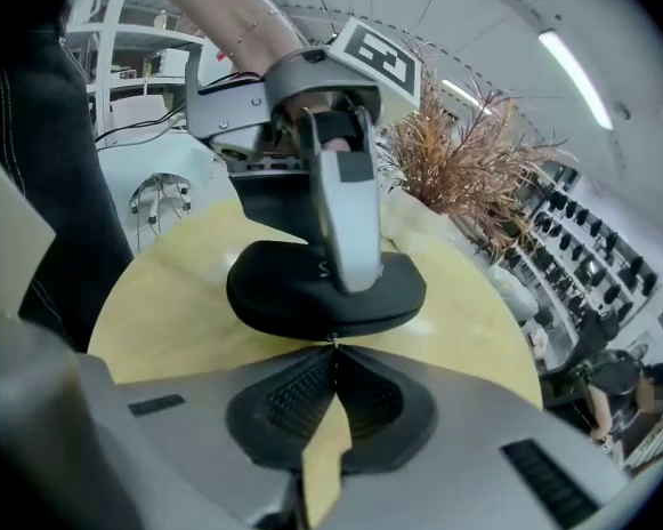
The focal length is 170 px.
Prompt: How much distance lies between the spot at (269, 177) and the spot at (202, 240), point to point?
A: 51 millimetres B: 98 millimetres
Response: B

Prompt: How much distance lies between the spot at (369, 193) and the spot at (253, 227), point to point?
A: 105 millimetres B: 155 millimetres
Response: B

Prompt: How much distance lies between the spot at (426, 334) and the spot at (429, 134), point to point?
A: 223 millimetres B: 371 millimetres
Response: A

